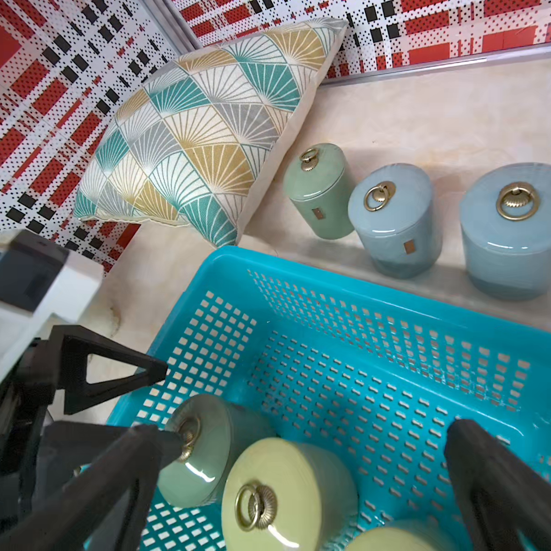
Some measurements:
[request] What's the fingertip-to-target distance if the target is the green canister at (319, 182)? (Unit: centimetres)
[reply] 29 centimetres
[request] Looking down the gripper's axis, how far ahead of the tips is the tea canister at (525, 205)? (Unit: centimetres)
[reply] 16 centimetres
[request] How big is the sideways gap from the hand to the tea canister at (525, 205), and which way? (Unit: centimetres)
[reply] Right by 16 centimetres
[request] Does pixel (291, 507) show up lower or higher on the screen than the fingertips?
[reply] Lower
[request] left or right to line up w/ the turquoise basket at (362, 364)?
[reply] Right
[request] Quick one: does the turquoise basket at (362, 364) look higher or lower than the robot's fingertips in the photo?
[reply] Higher
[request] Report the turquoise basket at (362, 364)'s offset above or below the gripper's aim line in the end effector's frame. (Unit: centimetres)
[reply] Down by 13 centimetres
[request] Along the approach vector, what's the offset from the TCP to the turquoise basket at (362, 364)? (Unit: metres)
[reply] 0.18 metres
